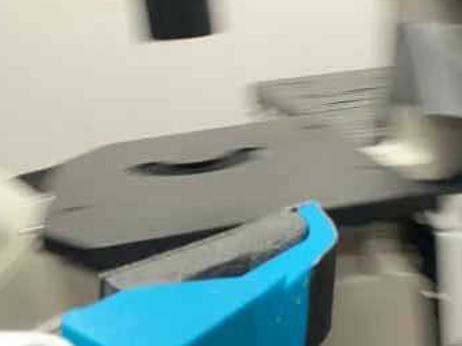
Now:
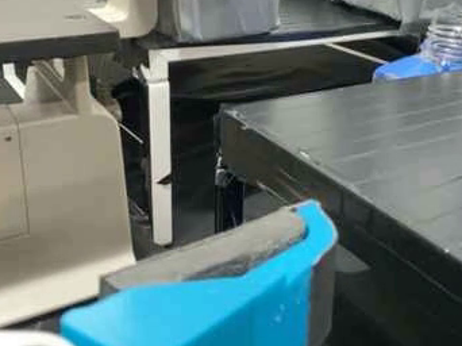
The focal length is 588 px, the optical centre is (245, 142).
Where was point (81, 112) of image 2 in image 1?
[374, 272]
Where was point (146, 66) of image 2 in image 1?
[437, 212]
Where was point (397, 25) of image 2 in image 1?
out of view
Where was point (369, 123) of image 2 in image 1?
out of view
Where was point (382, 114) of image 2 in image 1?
out of view
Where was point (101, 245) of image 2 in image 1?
out of view
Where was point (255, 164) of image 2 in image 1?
out of view
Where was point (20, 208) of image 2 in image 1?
out of view
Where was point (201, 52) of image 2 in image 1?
out of view
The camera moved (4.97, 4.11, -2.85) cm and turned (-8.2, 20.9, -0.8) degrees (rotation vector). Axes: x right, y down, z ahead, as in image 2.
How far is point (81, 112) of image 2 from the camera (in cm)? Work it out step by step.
Match in image 1: (374, 272)
Lens distortion: small
Corrected for the turn = (374, 272) rotated by (8.2, -20.9, 0.8) degrees = (155, 184)
Shift in x = 155 − 81 = 74 px
Pixels from centre = 155 − 245 = -90 px
Depth = (focal length × move right − pixels from centre × move ahead) / shift = (588 × 4.97 − (-90) × (-2.85)) / 74 = (2922.36 − 256.5) / 74 = 2665.86 / 74 = 36.0 cm
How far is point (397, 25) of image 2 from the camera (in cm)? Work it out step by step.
Match in image 1: out of view, so can't triangulate
Estimated depth ≈ 49.4 cm
